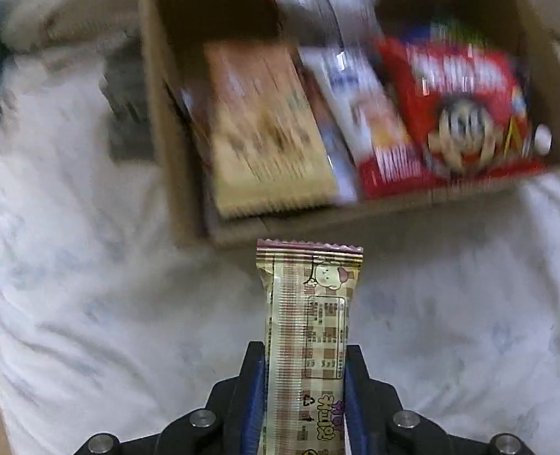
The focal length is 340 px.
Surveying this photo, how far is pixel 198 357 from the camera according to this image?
0.676ft

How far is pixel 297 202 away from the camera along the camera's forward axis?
160 millimetres

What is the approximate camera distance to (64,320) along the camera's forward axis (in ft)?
0.714

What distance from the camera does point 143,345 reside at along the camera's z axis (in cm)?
20.9

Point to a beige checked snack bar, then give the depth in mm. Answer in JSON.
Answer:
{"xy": [307, 356], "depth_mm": 104}

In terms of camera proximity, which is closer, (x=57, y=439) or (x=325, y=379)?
(x=325, y=379)

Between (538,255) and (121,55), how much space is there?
39.3cm

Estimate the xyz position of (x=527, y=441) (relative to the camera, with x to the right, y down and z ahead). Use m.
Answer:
(0.179, 0.150, 0.160)

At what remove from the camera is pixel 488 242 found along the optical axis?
229 mm

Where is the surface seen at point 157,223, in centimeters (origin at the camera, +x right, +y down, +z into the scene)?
(-9.4, -0.5, 24.9)

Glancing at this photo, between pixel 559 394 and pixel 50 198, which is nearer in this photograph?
pixel 559 394

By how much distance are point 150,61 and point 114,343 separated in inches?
7.15

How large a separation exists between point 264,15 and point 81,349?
11.44 inches

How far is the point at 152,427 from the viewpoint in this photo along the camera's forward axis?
18.8 centimetres

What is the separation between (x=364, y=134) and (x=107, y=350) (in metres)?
0.216

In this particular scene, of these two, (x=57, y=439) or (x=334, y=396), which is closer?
(x=334, y=396)

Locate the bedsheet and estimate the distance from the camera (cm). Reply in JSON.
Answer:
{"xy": [90, 301], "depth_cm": 22.3}

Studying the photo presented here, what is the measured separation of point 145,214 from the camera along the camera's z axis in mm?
254

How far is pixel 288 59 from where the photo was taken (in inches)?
7.27
